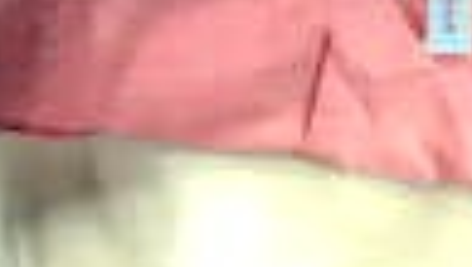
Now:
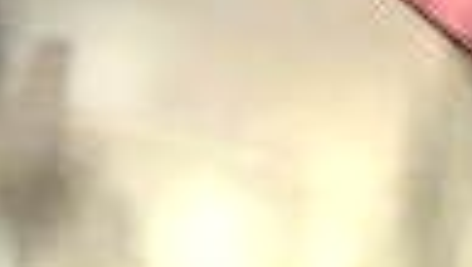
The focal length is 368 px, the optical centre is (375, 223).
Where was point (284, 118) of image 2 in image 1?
[165, 262]
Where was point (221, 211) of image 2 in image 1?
out of view
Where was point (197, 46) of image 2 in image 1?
[49, 213]
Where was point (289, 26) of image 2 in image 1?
[147, 155]
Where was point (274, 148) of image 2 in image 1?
out of view
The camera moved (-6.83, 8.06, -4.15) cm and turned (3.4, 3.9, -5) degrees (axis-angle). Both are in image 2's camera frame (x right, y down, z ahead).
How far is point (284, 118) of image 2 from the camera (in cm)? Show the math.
Match in image 1: (165, 262)
Lens distortion: too large to triangulate
Depth ≈ 20.5 cm
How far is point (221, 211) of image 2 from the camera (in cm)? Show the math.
Match in image 1: out of view, so can't triangulate
Depth ≈ 19.1 cm
